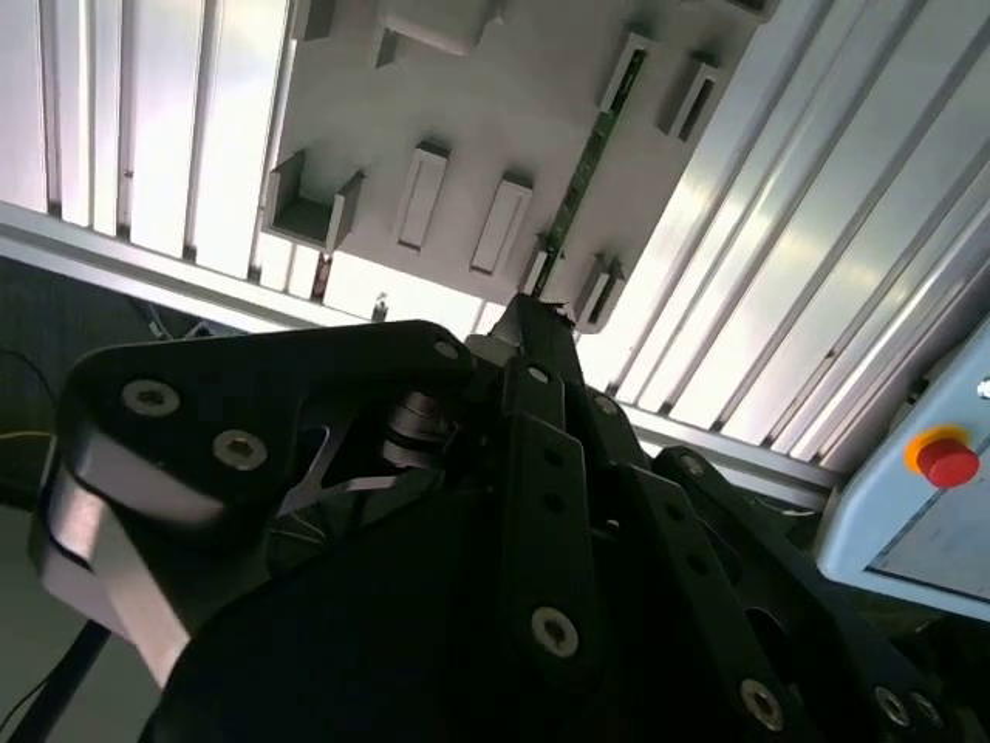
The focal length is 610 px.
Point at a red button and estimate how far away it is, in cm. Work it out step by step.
Location: (947, 463)
Edges: (929, 445), (967, 482)
Size in the image = √((967 - 929)² + (482 - 445)²) = 53 px
True size ≈ 2.9 cm
Depth = focal length · true size / size in the image = 610 · 2.9 / 53 = 33.4 cm
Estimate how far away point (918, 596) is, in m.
0.445
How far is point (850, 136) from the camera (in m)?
0.318
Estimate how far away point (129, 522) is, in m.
0.068
